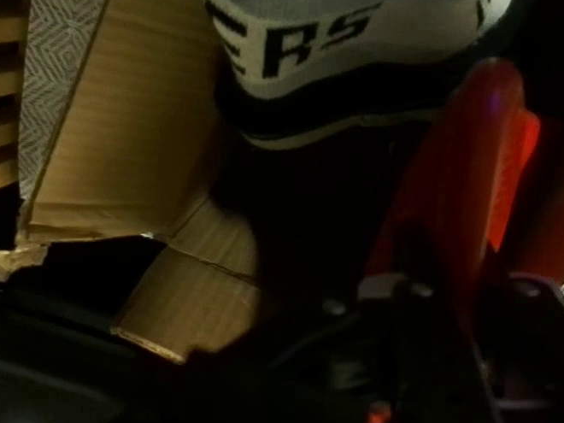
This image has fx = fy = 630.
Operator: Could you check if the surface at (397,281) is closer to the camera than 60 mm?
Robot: No
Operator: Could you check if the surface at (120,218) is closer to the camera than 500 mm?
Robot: Yes
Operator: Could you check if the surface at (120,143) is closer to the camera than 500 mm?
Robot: Yes
